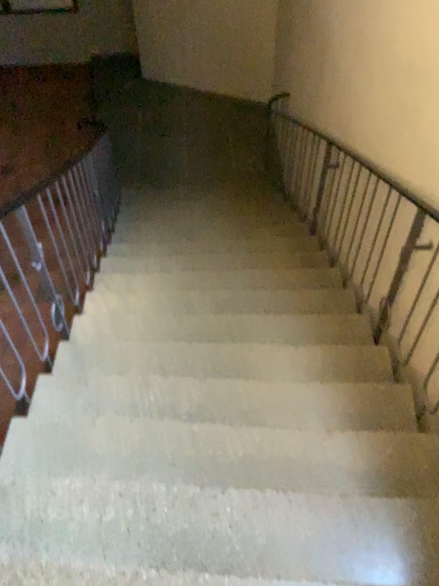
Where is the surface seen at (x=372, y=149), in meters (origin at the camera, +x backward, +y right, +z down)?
(-3.29, 0.88, -0.83)

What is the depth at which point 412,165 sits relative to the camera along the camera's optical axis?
2.69 metres

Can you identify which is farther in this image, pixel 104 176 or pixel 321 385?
pixel 104 176

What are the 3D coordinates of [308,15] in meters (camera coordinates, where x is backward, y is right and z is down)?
(-4.91, 0.76, -2.39)

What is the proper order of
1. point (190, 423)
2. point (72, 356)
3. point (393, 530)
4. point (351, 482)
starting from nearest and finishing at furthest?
point (393, 530) → point (351, 482) → point (190, 423) → point (72, 356)

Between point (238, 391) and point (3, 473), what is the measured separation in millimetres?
998

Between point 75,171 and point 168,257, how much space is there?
981mm

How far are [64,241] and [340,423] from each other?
1716mm

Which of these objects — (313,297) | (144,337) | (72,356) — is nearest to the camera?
(72,356)

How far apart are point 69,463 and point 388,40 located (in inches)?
98.8

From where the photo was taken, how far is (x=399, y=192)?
9.39 ft

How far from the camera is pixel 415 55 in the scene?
2.56 meters

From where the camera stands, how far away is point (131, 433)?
2.21 meters

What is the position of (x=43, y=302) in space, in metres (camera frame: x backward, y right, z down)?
(-2.63, -0.80, 0.04)

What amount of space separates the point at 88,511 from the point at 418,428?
133cm

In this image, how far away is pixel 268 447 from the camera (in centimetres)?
214

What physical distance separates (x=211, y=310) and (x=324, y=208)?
146cm

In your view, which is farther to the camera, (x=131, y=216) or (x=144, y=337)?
(x=131, y=216)

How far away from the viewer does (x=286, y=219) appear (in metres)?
4.91

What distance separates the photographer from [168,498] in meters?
1.85

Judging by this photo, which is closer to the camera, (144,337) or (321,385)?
(321,385)

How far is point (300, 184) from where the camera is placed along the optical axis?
16.1 ft

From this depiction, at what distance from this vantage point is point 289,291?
355cm
